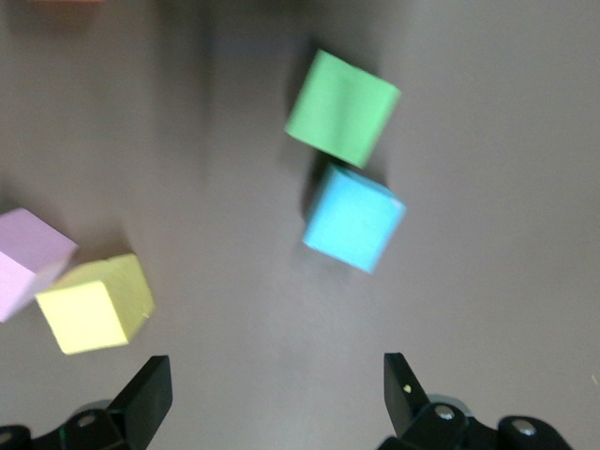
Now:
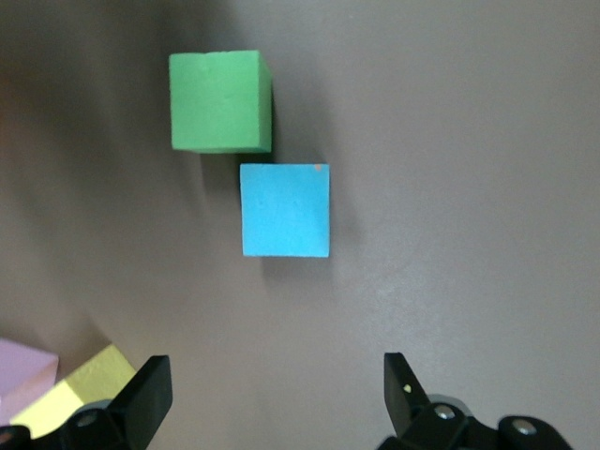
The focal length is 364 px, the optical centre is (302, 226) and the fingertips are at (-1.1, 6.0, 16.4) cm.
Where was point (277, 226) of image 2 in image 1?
[341, 232]
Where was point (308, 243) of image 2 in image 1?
[360, 256]
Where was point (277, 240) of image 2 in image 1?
[335, 242]
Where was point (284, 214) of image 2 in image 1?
[351, 226]
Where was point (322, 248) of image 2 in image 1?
[368, 265]
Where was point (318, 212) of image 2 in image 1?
[379, 237]
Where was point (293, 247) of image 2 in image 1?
[346, 253]
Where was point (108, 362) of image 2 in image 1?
[129, 268]
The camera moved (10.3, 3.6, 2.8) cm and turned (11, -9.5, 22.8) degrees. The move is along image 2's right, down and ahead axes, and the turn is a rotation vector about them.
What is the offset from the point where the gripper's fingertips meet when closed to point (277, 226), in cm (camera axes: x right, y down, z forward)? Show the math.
In image 1: (341, 232)
Lens distortion: small
With the camera's turn undone = (341, 232) rotated by (-11, 9.5, -22.8) degrees = (417, 274)
Disparity in x = 417 - 277 = 140 px
Pixels from centre = 417 - 302 = 115 px
Depth = (focal length · move right - pixels from centre · move ahead) / disparity = (364 · 10.3 - 115 · 2.8) / 140 = (3749.2 - 322) / 140 = 3427.2 / 140 = 24.5 cm
Right of the camera = (x - centre x) · depth / focal length = (277 - 302) · 24.5 / 364 = -1.7 cm
Down from the camera = (y - centre y) · depth / focal length = (226 - 226) · 24.5 / 364 = 0.0 cm
Offset = (right, down, depth) - fingertips = (-1.7, 0.0, 24.5) - (-1.1, 6.0, 16.4) = (-0.6, -6.0, 8.1) cm
Between the fingers? no
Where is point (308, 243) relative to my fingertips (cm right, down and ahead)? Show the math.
In image 1: (360, 256)
Lens distortion: small
With the camera's turn undone = (360, 256) rotated by (-11, 9.5, -22.8) degrees = (448, 290)
Disparity in x = 448 - 308 = 140 px
Pixels from centre = 448 - 302 = 146 px
Depth = (focal length · move right - pixels from centre · move ahead) / disparity = (364 · 10.3 - 146 · 2.8) / 140 = (3749.2 - 408.8) / 140 = 3340.4 / 140 = 23.9 cm
Right of the camera = (x - centre x) · depth / focal length = (308 - 302) · 23.9 / 364 = 0.4 cm
Down from the camera = (y - centre y) · depth / focal length = (243 - 226) · 23.9 / 364 = 1.1 cm
Offset = (right, down, depth) - fingertips = (0.4, 1.1, 23.9) - (-1.1, 6.0, 16.4) = (1.5, -4.9, 7.5) cm
Between the fingers? no
